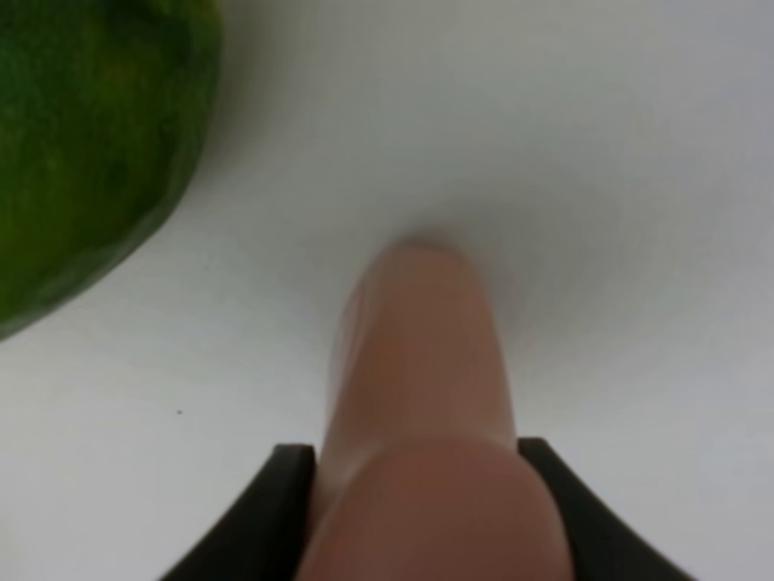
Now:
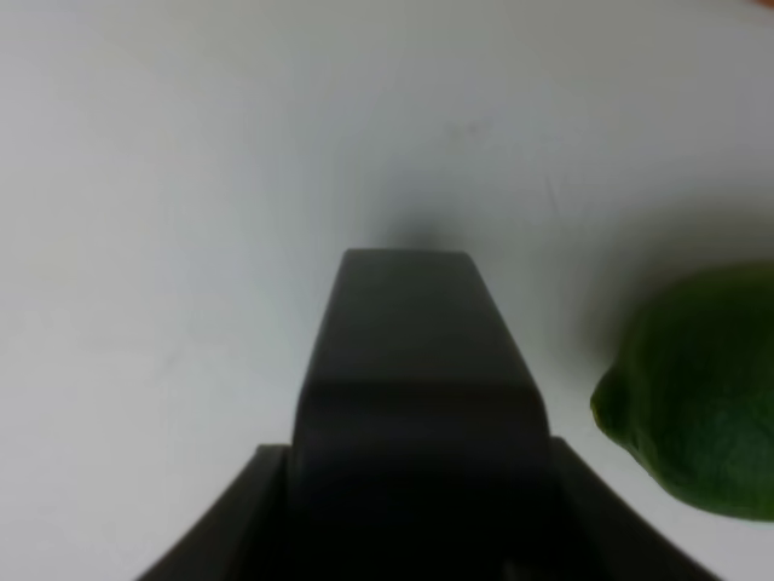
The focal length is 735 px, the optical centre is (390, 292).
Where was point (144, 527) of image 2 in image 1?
out of view
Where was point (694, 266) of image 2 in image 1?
out of view
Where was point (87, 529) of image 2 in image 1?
out of view
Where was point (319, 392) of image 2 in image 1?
moved
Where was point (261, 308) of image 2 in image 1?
out of view
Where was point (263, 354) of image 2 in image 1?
out of view
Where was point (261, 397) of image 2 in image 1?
out of view
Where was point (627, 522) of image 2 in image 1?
on the gripper
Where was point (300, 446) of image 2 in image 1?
on the gripper
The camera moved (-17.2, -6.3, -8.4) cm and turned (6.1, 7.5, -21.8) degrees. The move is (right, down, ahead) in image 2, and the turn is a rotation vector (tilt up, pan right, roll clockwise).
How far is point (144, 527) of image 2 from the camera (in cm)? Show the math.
Same point in image 1: out of view, so can't triangulate
Depth: about 23.2 cm
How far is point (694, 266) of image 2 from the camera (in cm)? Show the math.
Same point in image 1: out of view, so can't triangulate
Depth: about 21.3 cm
